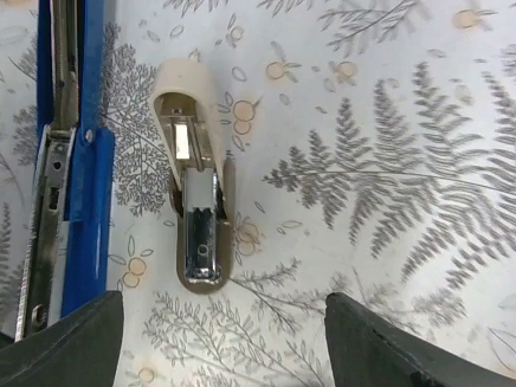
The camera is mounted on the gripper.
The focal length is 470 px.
What's the horizontal offset of the blue stapler at (x=75, y=153) from the tool tip in this view? Report lengths in millimeters. Roughly is fine. Tell me briefly.
Answer: It comes to 70 mm to the left.
Is the blue stapler at (x=75, y=153) still farther away than 40 mm along the line the tool tip is pointing? Write 1 for yes and 0 for no.
Answer: 1
